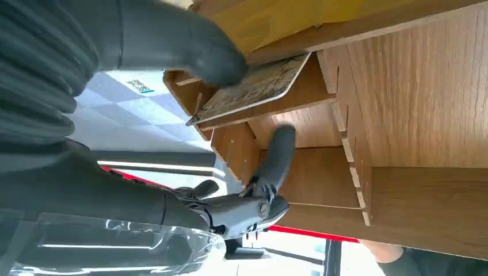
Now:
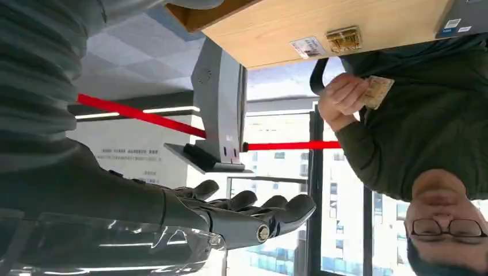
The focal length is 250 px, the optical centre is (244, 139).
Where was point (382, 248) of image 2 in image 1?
out of view
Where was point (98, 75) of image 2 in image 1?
[130, 129]
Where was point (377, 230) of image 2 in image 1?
out of view
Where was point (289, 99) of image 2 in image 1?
hidden
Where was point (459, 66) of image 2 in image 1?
out of view
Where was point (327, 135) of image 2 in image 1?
hidden
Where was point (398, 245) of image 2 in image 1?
out of view
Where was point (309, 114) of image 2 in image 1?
hidden
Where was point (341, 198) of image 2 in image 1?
out of view
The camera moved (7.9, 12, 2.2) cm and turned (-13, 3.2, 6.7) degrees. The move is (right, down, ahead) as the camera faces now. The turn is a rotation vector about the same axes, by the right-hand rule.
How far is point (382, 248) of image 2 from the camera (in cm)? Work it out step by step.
Match in image 1: out of view, so can't triangulate
Depth by eye ≈ 271.9 cm
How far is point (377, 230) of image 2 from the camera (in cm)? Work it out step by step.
Match in image 1: out of view, so can't triangulate
Depth by eye ≈ 276.4 cm
